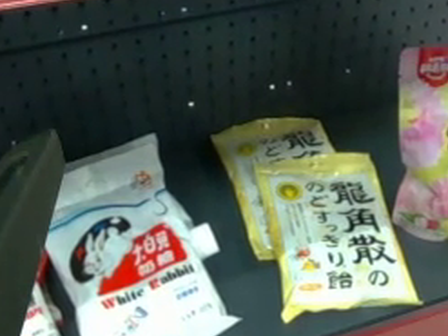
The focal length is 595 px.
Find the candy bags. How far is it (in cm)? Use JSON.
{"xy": [347, 224], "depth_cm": 60.3}
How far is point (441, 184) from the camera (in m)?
0.57
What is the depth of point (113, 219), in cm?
57.2
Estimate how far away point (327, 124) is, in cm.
74.8
